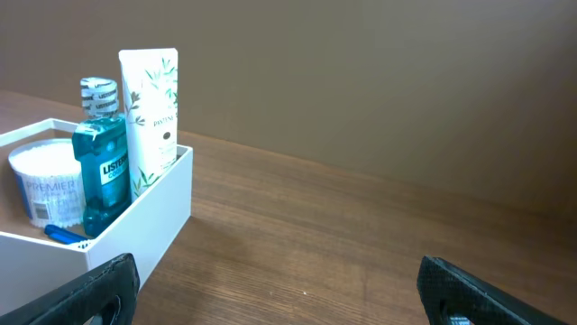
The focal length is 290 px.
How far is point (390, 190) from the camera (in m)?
0.569
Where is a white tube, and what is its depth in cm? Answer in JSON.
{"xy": [149, 66], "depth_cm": 27.4}
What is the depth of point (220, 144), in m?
0.618
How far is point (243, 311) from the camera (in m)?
0.283
